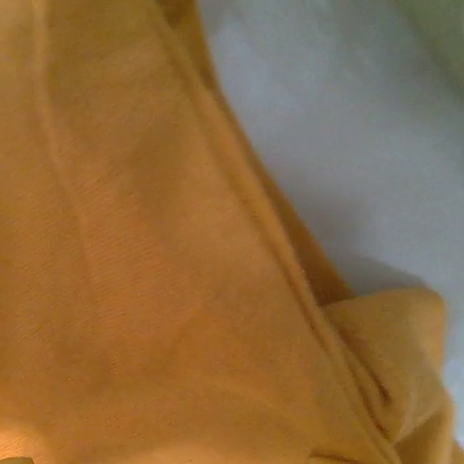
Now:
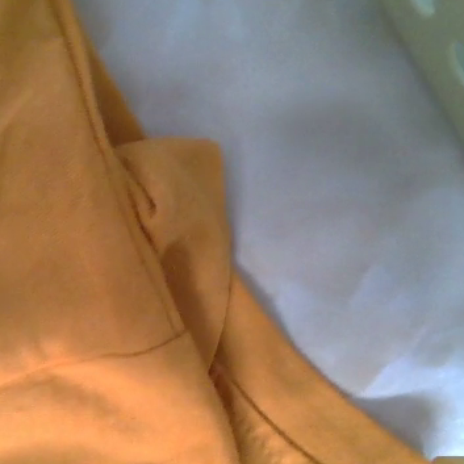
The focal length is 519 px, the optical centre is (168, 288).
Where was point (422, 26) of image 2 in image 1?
out of view
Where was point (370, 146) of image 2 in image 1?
[431, 218]
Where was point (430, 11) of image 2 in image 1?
out of view
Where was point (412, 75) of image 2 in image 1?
out of view
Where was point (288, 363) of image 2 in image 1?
out of view
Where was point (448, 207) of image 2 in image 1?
out of view
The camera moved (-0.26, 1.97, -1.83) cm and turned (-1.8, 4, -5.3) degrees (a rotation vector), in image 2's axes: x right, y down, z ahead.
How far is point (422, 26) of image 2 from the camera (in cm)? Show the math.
Same point in image 1: out of view, so can't triangulate
Depth ≈ 9.3 cm
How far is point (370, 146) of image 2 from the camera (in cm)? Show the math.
Same point in image 1: (431, 218)
Lens distortion: small
Corrected for the turn = (431, 218) rotated by (1.8, -4, 5.3) degrees = (394, 226)
Disparity in y = 226 - 146 = 80 px
Pixels from centre = 226 - 288 = -62 px
Depth = (focal length × move down - pixels from centre × move ahead) / disparity = (519 × 1.97 - (-62) × (-1.83)) / 80 = (1022.43 - 113.46) / 80 = 908.97 / 80 = 11.4 cm
